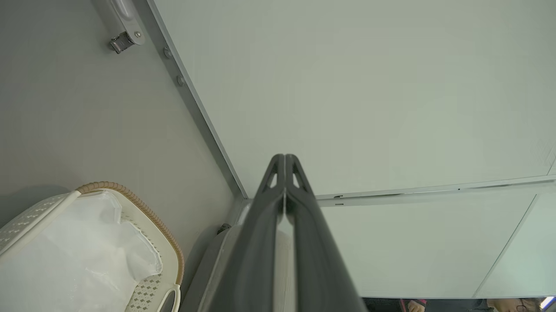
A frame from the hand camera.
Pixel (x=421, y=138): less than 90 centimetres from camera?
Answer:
Yes.
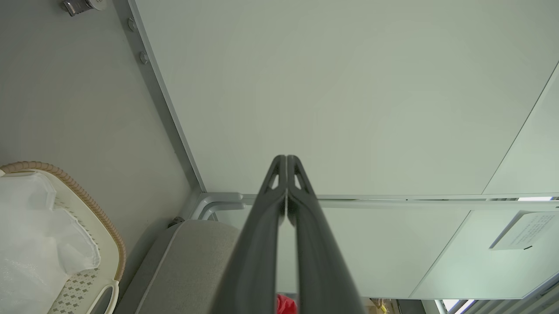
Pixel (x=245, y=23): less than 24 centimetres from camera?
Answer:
No.
